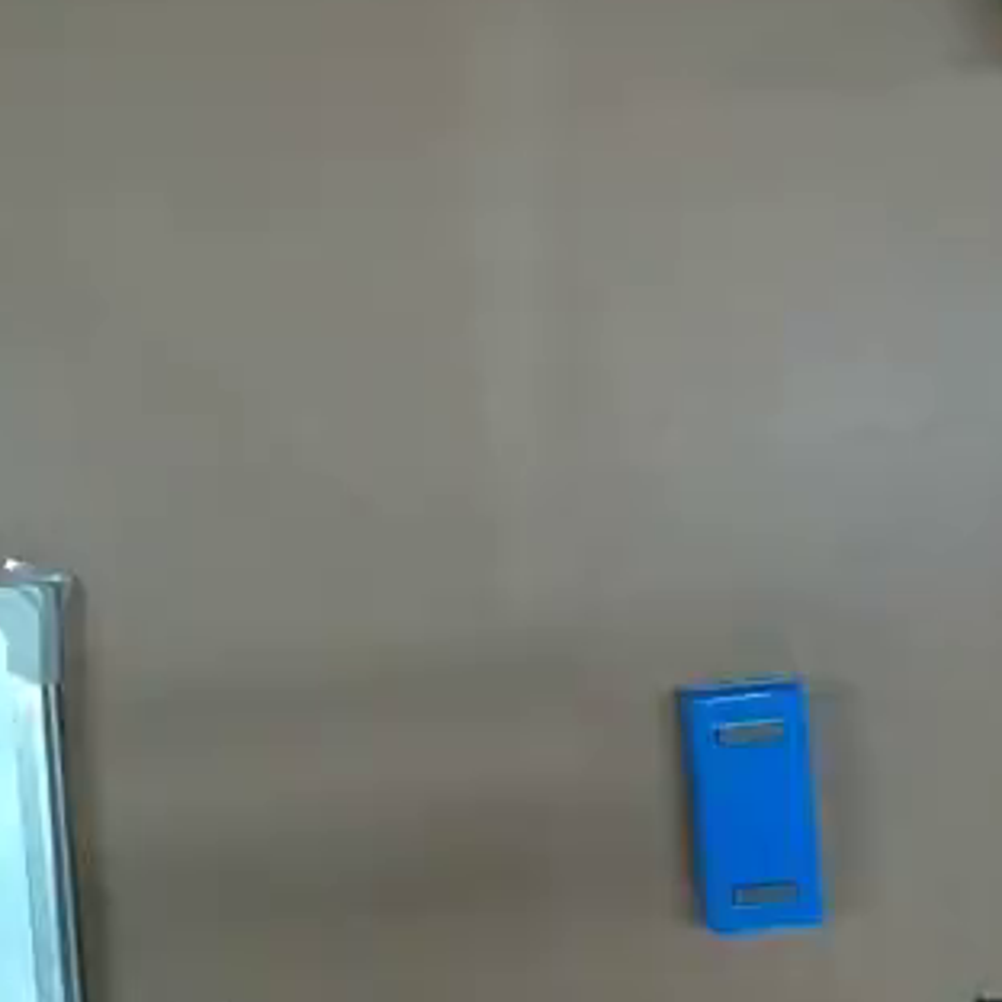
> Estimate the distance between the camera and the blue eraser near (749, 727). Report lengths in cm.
Approx. 54.1 cm
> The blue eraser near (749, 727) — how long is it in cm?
Approx. 11.0 cm
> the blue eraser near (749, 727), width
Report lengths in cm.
Approx. 5.5 cm
